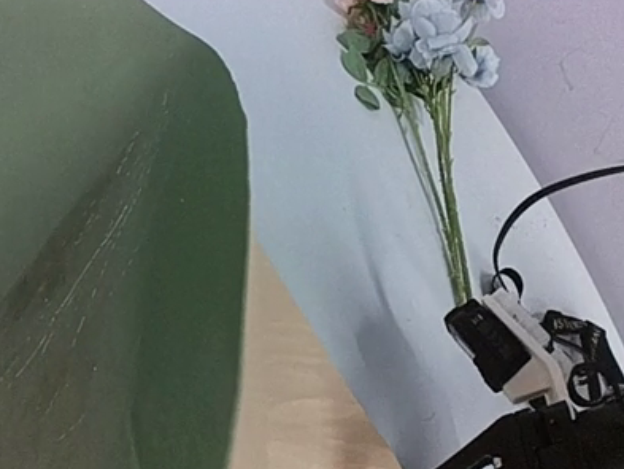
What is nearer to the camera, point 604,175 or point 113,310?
point 113,310

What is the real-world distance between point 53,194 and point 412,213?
0.30 meters

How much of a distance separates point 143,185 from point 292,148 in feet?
0.48

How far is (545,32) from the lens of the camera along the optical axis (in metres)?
0.68

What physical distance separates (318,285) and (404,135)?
23.6 cm

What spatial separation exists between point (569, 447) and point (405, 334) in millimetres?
172

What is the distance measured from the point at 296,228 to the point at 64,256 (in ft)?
0.55

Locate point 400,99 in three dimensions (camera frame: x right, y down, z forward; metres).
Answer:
(0.096, -0.144, 0.564)

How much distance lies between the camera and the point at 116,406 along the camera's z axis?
9.74 inches

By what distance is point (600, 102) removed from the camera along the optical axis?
62.9 cm

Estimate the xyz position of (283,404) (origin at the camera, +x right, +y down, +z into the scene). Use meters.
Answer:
(-0.016, 0.099, 0.304)

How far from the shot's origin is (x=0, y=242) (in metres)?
0.26

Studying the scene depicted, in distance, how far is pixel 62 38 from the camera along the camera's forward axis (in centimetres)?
35.6

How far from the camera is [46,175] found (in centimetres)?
29.2

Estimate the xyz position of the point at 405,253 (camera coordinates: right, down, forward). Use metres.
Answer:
(0.077, 0.015, 0.438)

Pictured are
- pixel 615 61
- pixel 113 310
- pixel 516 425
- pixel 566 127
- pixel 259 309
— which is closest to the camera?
pixel 516 425

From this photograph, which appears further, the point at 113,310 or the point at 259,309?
the point at 259,309

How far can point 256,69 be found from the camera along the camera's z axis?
18.34 inches

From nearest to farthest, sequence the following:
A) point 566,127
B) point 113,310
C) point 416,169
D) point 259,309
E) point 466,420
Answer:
1. point 113,310
2. point 259,309
3. point 466,420
4. point 416,169
5. point 566,127

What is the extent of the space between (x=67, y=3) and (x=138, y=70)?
95mm

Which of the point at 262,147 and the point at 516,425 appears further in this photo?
the point at 262,147

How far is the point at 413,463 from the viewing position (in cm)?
33.1

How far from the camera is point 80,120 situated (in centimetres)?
32.4
